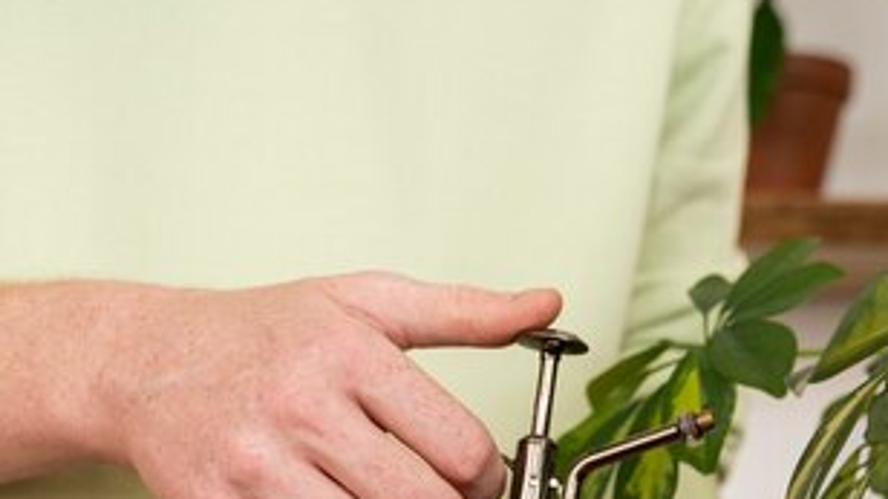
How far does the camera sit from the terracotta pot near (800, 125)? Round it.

approx. 2.0m

